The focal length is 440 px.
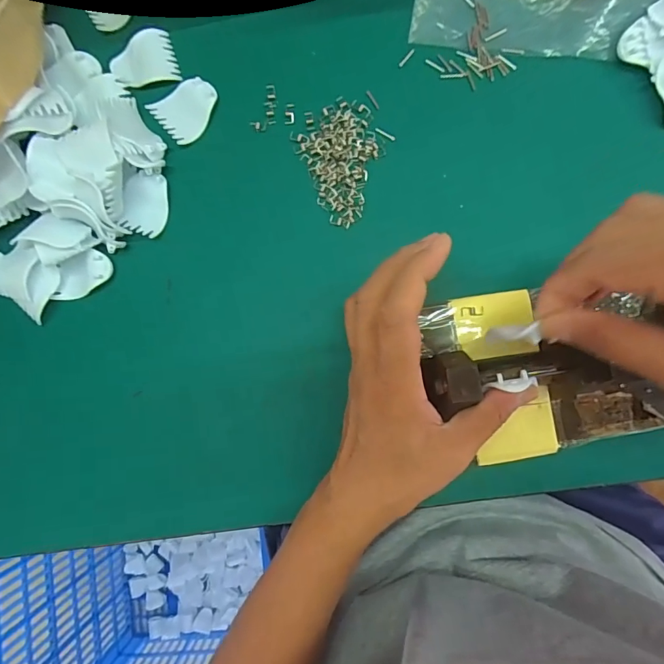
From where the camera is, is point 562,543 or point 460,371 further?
point 562,543

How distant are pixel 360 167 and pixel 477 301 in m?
0.123

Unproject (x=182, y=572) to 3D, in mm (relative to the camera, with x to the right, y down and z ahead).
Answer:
(-321, 517, 946)

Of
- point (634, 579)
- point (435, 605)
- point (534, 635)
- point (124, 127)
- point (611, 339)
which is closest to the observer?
point (611, 339)

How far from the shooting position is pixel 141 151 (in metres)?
0.304

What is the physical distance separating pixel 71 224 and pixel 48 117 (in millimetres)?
70

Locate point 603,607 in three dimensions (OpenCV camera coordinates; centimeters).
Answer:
(16.3, 16.5, 26.3)

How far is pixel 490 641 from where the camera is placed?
0.765 ft

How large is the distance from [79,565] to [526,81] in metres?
1.050

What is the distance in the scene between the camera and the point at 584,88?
297mm

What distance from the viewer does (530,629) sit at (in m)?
0.244

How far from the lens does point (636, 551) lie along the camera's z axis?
37.7cm

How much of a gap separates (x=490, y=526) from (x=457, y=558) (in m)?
0.053

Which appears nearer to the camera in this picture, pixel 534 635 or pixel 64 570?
pixel 534 635

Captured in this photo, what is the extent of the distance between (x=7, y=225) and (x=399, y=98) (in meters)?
0.297

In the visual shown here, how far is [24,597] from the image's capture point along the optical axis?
72.5 centimetres

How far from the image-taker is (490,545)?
34.0 cm

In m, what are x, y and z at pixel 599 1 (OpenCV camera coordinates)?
(0.179, -0.222, 0.295)

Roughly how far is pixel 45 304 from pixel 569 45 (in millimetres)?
402

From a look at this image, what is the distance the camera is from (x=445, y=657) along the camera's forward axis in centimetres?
22.0

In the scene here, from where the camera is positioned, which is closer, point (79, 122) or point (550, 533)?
point (79, 122)

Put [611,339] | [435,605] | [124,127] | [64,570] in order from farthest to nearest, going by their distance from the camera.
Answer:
[64,570]
[124,127]
[435,605]
[611,339]

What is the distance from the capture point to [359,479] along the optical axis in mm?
249
